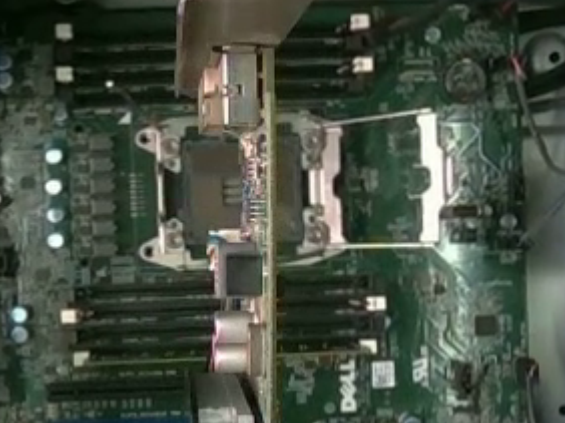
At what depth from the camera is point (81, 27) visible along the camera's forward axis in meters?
0.379

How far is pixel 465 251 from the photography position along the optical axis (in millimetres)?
410

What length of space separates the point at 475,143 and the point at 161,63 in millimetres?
162

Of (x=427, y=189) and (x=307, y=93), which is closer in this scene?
(x=427, y=189)

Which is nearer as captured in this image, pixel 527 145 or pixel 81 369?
pixel 81 369

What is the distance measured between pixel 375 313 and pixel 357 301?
0.011 metres

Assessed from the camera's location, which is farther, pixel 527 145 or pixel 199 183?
pixel 527 145

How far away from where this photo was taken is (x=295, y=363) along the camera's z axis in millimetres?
396

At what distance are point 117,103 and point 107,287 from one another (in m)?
0.091

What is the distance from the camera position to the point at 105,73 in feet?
1.264

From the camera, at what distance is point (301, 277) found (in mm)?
397

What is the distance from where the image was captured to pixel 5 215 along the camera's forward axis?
14.91 inches

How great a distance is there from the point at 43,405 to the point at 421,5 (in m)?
0.275

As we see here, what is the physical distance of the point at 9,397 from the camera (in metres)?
0.376

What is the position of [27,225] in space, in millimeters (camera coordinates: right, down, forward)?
(-127, 7, 380)

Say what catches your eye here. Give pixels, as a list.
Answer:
- gpu [241,409]

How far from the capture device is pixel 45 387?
0.378 metres

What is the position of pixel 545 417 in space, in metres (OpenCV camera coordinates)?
(0.137, 0.108, 0.424)
